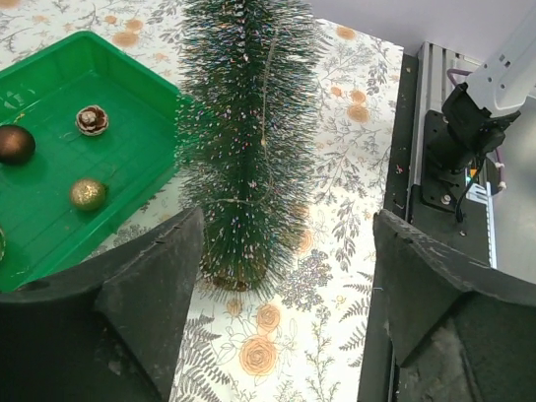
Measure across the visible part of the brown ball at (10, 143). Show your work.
True size ~ 4.6 cm
Endpoints: (10, 125), (10, 165)
Apparent size = 165 - 125 = 40 px
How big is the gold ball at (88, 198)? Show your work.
True size ~ 3.7 cm
Endpoints: (88, 178), (88, 211)
Apparent size = 211 - 178 = 33 px
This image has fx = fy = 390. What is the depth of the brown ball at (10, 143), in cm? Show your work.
Distance from the camera = focal length * true size / apparent size = 390 * 4.6 / 40 = 44.8 cm
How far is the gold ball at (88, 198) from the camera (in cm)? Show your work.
Distance from the camera = focal length * true size / apparent size = 390 * 3.7 / 33 = 43.7 cm
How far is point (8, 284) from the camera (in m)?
0.392
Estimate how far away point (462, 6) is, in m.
0.736
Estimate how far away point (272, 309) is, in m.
0.437
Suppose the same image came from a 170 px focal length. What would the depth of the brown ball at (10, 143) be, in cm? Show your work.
Distance from the camera = focal length * true size / apparent size = 170 * 4.6 / 40 = 19.5 cm
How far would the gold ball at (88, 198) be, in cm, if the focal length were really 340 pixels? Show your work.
Distance from the camera = focal length * true size / apparent size = 340 * 3.7 / 33 = 38.1 cm
